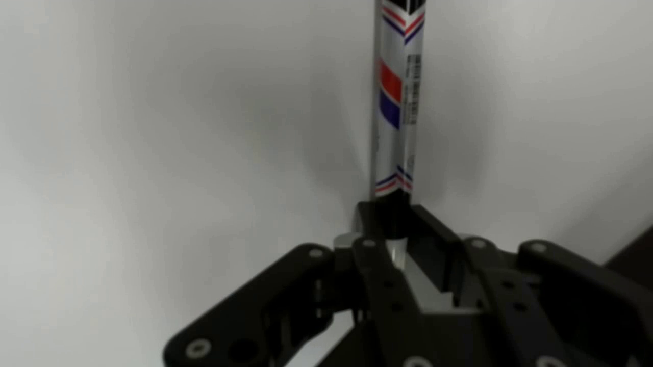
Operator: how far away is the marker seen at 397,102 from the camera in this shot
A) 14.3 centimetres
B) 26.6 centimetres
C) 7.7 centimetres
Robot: A
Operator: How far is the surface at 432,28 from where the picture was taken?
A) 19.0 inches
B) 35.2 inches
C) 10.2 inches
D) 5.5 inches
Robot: D
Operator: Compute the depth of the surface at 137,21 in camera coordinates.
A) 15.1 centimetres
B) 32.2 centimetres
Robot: A
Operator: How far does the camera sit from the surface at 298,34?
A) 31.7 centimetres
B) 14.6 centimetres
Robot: B
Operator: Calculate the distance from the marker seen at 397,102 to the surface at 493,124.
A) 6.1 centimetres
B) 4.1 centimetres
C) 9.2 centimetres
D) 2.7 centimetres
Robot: B
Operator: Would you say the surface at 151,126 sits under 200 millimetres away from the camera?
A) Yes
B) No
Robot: A
